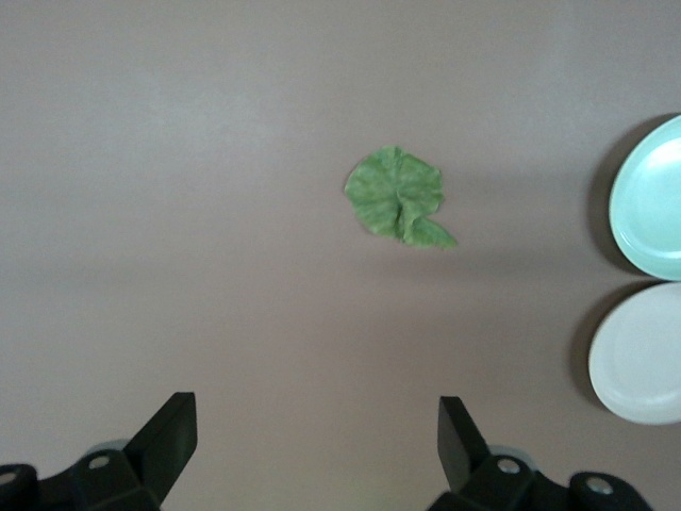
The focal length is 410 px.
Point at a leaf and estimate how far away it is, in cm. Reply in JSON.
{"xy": [394, 188], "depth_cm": 49.5}
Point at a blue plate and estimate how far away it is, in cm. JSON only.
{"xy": [646, 191], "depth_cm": 48.6}
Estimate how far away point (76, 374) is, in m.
0.566
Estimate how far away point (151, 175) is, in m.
0.496
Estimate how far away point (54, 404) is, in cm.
57.8
